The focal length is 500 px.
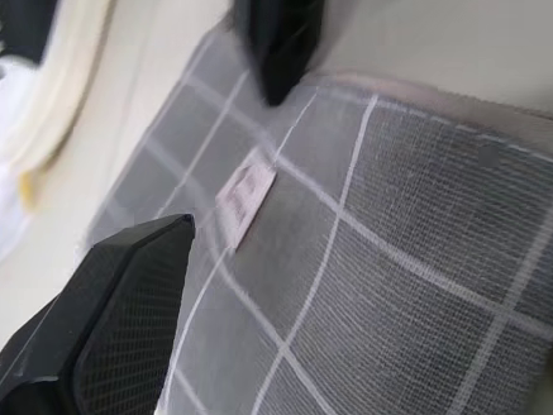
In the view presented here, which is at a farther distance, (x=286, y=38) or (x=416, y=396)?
(x=286, y=38)

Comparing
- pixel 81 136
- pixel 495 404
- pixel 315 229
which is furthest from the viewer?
pixel 81 136

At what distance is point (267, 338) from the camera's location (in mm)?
125

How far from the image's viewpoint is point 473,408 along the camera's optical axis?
82 mm

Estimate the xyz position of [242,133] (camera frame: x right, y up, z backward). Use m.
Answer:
(-0.012, 0.027, -0.184)

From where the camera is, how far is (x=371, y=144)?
105mm

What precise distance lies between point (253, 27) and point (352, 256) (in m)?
0.086

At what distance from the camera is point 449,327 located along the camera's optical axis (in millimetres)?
83

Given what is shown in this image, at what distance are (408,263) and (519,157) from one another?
0.090ft

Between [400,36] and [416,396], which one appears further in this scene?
[400,36]

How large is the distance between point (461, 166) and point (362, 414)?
0.049m

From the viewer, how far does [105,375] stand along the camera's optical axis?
6.6 centimetres

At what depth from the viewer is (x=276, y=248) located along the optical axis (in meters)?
0.133

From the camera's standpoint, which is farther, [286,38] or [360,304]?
[286,38]

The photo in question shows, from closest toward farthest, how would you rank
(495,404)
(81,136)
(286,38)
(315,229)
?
1. (495,404)
2. (315,229)
3. (286,38)
4. (81,136)

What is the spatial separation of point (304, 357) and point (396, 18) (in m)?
0.096

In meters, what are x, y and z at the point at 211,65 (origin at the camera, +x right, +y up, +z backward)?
(-0.028, 0.063, -0.222)

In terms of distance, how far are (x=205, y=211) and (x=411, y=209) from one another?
0.342 feet

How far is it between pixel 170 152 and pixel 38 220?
267mm

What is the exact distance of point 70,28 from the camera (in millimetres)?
406

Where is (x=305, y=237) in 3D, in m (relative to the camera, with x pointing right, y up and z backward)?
(0.007, -0.007, -0.123)

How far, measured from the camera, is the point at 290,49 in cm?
16.0

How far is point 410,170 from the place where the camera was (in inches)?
3.72
